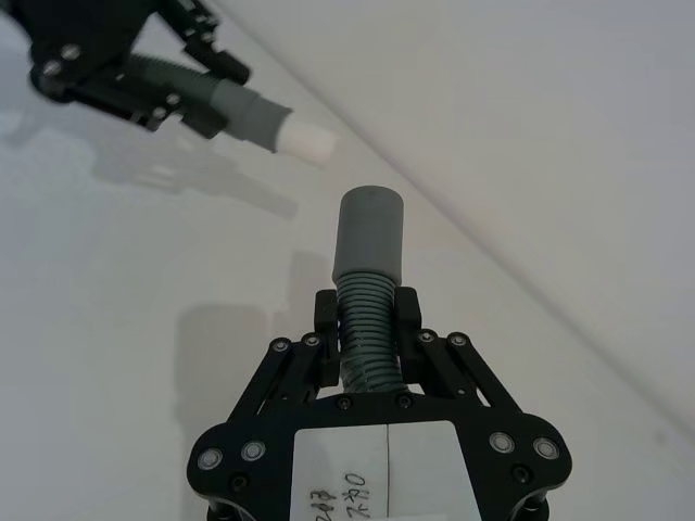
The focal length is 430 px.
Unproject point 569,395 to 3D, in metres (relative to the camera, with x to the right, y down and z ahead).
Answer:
(0.170, 0.105, 0.327)

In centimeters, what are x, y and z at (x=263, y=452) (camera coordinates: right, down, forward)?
(-2.1, 4.8, 10.6)

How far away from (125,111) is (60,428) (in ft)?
0.456

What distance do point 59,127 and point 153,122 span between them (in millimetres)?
167

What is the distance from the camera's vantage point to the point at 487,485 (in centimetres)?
9.7

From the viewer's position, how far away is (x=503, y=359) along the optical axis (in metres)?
0.324

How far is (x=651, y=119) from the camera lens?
11.55 inches

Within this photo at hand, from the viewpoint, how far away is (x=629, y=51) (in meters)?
0.286

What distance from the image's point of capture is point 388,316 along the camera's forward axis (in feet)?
0.519

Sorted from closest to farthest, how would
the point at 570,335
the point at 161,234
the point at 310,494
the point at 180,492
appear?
1. the point at 310,494
2. the point at 180,492
3. the point at 161,234
4. the point at 570,335

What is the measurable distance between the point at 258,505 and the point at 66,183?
0.821 feet

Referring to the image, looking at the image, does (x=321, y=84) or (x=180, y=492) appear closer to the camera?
(x=180, y=492)

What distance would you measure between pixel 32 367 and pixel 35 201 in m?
0.107

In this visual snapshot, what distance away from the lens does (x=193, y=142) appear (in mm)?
317

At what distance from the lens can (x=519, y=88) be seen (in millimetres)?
336

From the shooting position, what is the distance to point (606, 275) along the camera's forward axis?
0.371m

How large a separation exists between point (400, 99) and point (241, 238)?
0.751 ft

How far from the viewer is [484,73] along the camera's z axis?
1.136ft

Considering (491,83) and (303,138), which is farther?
(491,83)

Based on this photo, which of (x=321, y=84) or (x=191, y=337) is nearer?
(x=191, y=337)

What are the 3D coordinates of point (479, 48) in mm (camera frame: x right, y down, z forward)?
(104, -170, 339)

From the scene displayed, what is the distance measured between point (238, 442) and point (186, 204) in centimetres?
20.4

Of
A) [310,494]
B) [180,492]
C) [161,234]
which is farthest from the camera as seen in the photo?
[161,234]
